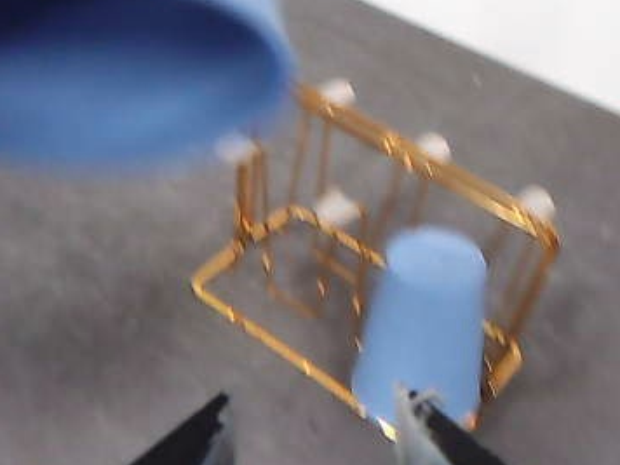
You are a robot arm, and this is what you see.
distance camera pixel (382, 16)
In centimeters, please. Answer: 91 centimeters
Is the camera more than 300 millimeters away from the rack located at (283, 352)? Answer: yes
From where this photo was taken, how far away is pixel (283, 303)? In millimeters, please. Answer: 592 millimeters
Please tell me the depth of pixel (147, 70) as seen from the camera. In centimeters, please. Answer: 21 centimeters
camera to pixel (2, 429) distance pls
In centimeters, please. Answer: 49 centimeters
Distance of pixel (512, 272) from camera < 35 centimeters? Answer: no
